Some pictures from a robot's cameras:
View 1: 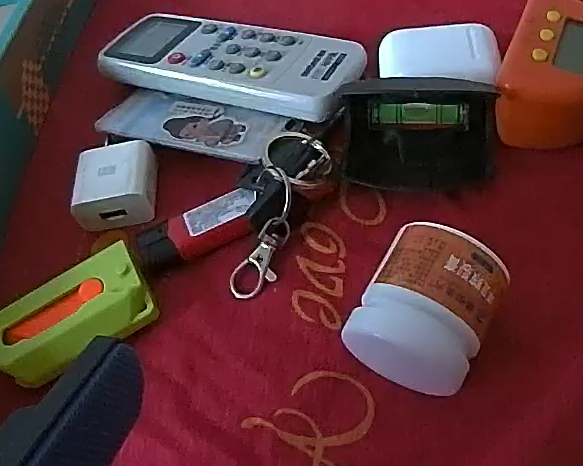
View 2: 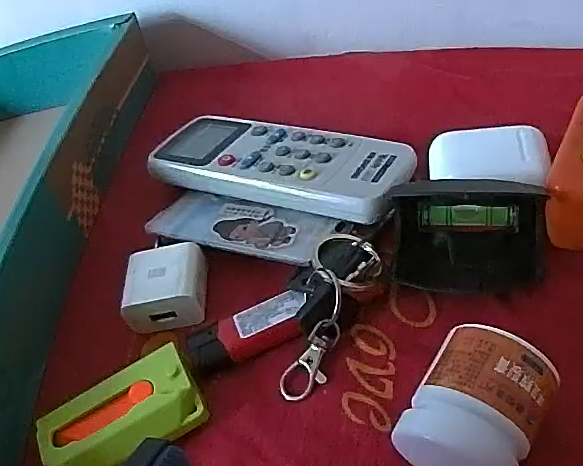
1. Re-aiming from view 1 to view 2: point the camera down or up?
up
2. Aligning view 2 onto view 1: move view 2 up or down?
up
